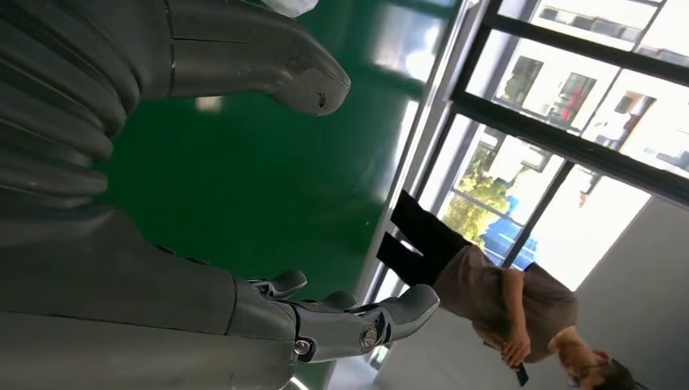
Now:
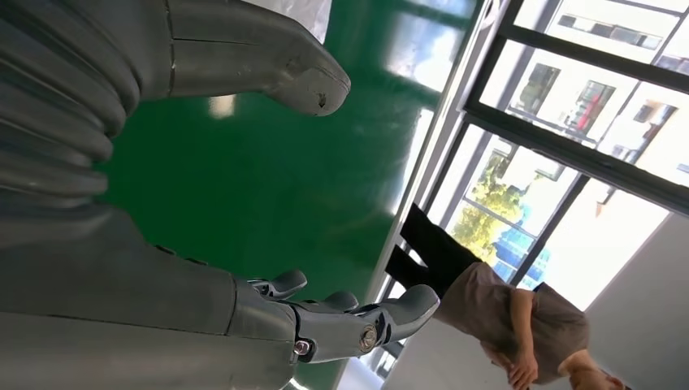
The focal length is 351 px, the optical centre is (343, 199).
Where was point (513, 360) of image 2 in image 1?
[505, 338]
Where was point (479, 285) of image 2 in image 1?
[472, 267]
